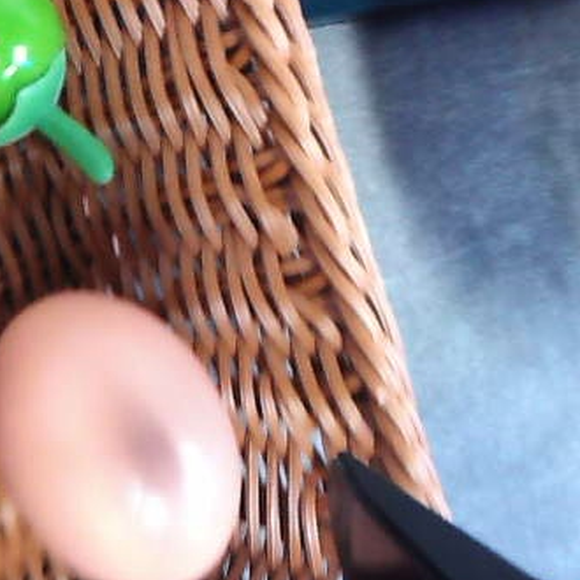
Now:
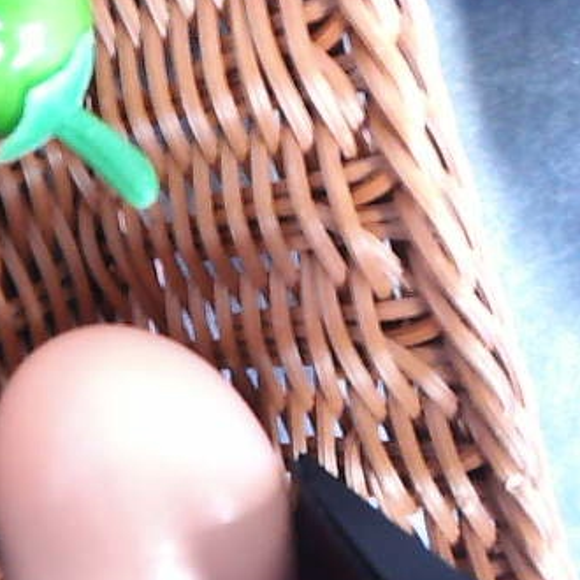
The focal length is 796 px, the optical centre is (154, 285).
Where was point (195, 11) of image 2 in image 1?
[143, 39]
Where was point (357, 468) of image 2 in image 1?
[269, 397]
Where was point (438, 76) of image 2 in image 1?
[320, 89]
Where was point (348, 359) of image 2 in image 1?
[262, 308]
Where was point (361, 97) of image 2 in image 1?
[264, 104]
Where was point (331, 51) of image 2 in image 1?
[242, 70]
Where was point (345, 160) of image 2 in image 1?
[255, 152]
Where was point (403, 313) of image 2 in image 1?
[300, 269]
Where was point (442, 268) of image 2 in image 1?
[326, 232]
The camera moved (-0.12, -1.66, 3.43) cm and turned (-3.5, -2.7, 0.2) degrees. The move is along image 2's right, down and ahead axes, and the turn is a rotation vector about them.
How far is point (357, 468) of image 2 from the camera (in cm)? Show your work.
Same point in image 1: (269, 397)
Lens distortion: small
Corrected for the turn = (269, 397) rotated by (3.5, 2.7, -0.2) degrees = (307, 348)
Shift in y = 348 - 468 = -120 px
Pixels from centre = 348 - 285 = 63 px
Depth = (focal length × move down - pixels from centre × move ahead) / shift = (796 × (-1.66) - 63 × 3.43) / (-120) = (-1321.36 - 216.09) / (-120) = -1537.45 / (-120) = 12.8 cm
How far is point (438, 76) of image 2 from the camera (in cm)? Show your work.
Same point in image 1: (320, 89)
Lens distortion: small
Corrected for the turn = (320, 89) rotated by (3.5, 2.7, -0.2) degrees = (362, 33)
Shift in x = 362 - 438 = -76 px
Pixels from centre = 362 - 154 = 208 px
Depth = (focal length × move right - pixels from centre × move ahead) / shift = (796 × (-0.12) - 208 × 3.43) / (-76) = (-95.52 - 713.44) / (-76) = -808.96 / (-76) = 10.6 cm
